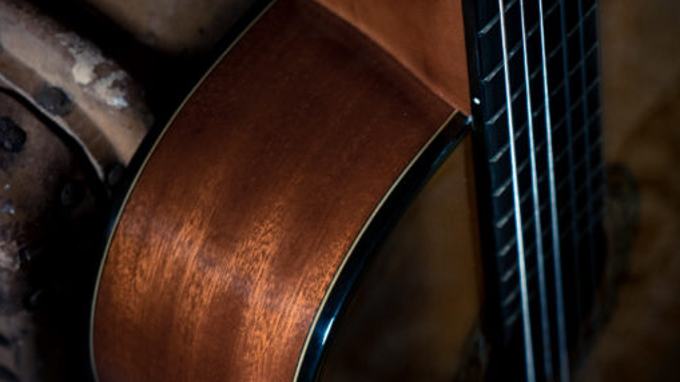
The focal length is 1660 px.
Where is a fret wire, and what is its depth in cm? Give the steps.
Position in the image: (548, 59)
Edge pixels: (482, 83), (597, 46)
Size in the image = √((597 − 482)² + (83 − 46)²) = 121 px
Physical size ≈ 5.0 cm
Depth = focal length × physical size / size in the image = 1660 × 5.0 / 121 = 68.6 cm
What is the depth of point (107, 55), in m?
0.708
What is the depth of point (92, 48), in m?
0.705
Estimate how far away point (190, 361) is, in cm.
68.0
